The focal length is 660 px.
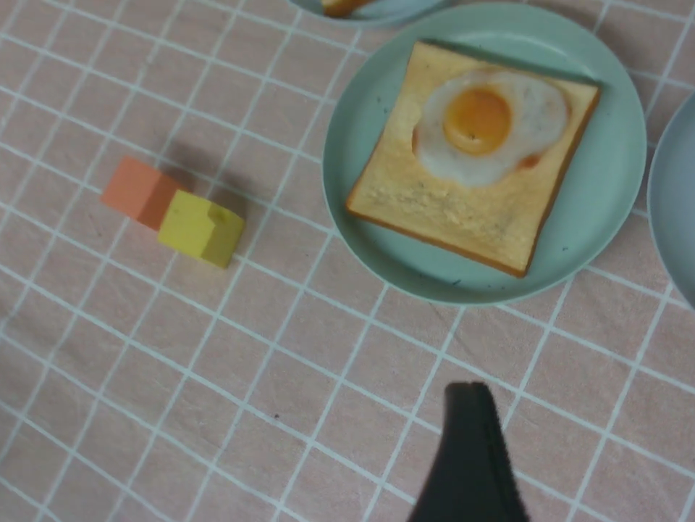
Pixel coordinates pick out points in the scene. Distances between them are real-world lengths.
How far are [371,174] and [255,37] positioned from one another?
152 mm

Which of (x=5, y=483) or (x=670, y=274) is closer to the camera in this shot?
(x=670, y=274)

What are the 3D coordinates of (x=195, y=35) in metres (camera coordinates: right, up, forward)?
(-0.112, 0.165, 0.489)

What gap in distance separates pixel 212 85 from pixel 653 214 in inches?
11.98

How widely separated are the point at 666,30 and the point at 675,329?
17.9 cm

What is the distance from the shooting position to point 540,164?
37.0 cm

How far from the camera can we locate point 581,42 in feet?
1.26

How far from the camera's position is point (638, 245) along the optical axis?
36.3cm

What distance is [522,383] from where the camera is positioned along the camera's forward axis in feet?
1.19

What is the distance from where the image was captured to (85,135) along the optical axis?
0.49 meters

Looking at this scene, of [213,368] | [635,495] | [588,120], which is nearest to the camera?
[635,495]

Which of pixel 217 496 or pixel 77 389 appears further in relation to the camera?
pixel 77 389

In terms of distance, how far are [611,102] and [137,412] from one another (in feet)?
1.13

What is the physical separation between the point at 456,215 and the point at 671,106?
0.14 metres

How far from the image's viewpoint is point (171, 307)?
437 mm

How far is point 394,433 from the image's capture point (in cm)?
37.5

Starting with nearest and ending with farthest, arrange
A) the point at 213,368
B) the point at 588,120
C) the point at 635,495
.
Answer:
the point at 635,495, the point at 588,120, the point at 213,368

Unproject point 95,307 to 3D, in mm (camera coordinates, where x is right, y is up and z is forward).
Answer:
(-172, -32, 454)

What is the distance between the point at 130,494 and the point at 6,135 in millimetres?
293

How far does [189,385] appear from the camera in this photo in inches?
16.48

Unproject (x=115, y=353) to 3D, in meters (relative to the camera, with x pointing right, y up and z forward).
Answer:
(-0.154, -0.061, 0.440)

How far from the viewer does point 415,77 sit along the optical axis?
408 millimetres
